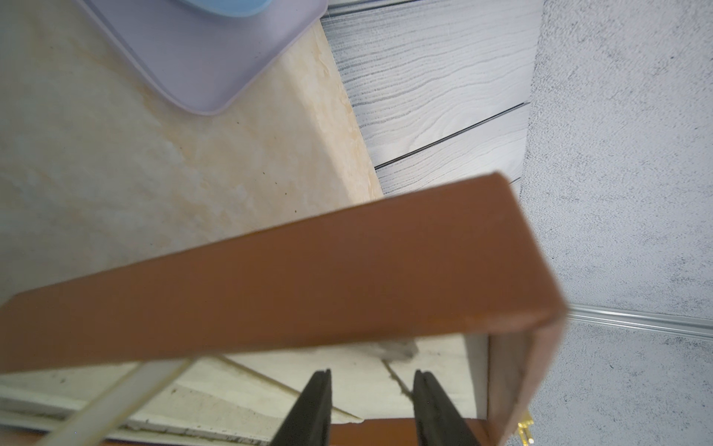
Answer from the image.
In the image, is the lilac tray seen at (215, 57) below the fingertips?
No.

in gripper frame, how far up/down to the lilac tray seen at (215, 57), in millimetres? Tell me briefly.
Move the gripper 117 mm up.

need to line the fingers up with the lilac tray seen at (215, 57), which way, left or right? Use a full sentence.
Relative to the gripper, the lilac tray seen at (215, 57) is on the left.

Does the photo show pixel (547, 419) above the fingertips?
No.

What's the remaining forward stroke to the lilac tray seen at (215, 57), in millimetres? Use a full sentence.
The fingertips would draw even with the lilac tray seen at (215, 57) after a forward move of 172 mm.

